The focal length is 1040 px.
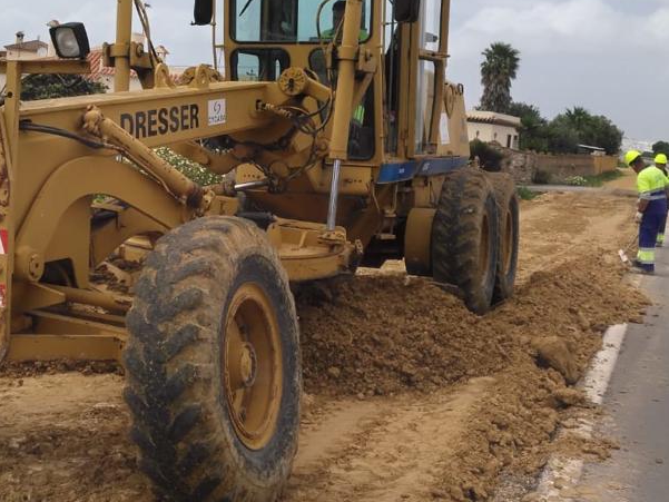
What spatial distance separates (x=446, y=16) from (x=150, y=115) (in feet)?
15.2

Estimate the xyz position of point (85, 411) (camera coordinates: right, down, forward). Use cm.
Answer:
(-143, 92, 598)

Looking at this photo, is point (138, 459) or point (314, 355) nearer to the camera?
point (138, 459)

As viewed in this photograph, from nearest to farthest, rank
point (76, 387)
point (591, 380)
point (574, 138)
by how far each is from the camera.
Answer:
point (76, 387) → point (591, 380) → point (574, 138)

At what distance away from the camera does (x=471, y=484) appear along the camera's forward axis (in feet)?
16.8

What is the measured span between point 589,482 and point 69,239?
9.49ft

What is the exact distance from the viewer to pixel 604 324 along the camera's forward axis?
9.85 meters

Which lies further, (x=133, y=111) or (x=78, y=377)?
(x=78, y=377)

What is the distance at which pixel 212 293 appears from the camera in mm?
4133

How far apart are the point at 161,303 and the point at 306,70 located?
3.52m

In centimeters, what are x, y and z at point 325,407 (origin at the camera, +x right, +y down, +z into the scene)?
(-6, 96, 646)

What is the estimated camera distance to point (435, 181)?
9.70m

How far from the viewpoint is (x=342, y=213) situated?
809cm

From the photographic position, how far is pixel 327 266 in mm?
6705

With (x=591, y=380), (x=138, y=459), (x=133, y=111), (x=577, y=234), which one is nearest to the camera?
(x=138, y=459)

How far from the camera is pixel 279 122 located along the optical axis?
6.99 m

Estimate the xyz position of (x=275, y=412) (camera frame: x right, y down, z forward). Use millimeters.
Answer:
(-271, 735, 4793)

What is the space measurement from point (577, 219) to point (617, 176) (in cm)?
4123

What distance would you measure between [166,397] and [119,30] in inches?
139

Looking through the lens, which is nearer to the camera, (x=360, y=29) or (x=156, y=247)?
(x=156, y=247)

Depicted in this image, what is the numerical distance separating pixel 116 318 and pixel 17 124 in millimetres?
1092

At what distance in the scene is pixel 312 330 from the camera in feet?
23.6

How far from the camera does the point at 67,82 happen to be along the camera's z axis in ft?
59.3
